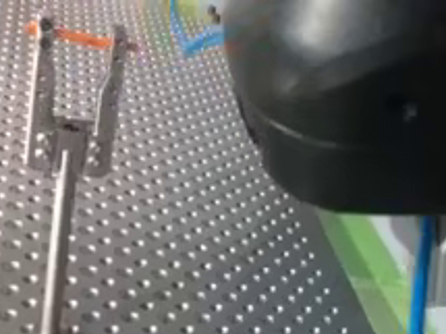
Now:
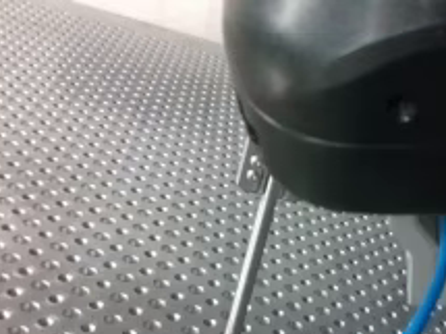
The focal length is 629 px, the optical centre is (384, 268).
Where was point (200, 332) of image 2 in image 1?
[18, 315]
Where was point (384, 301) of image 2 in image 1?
[227, 254]
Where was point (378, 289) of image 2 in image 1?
[220, 242]
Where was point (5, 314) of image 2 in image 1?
out of view
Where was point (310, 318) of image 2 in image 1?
[144, 283]
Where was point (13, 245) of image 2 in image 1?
out of view
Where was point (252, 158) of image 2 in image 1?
[36, 137]
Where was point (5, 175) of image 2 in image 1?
out of view
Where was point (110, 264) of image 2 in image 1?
out of view
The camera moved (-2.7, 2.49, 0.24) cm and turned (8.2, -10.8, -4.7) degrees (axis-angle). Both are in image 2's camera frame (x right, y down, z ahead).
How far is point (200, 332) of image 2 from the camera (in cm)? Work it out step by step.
Same point in image 1: (18, 315)
Lens distortion: small
Corrected for the turn = (18, 315) rotated by (-8.2, 10.8, 4.7) degrees = (152, 376)
Shift in x = 152 − 200 = -48 px
Pixels from centre = 152 − 384 = -232 px
Depth = (focal length × move right − pixels from centre × move ahead) / shift = (629 × (-2.7) − (-232) × 0.24) / (-48) = (-1698.3 − (-55.68)) / (-48) = -1642.62 / (-48) = 34.2 cm
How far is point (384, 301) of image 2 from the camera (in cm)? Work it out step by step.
Same point in image 1: (227, 254)
Lens distortion: small
Corrected for the turn = (227, 254) rotated by (-8.2, 10.8, 4.7) degrees = (346, 336)
Shift in x = 346 − 384 = -38 px
Pixels from centre = 346 − 384 = -38 px
Depth = (focal length × move right − pixels from centre × move ahead) / shift = (629 × (-2.7) − (-38) × 0.24) / (-38) = (-1698.3 − (-9.12)) / (-38) = -1689.18 / (-38) = 44.5 cm
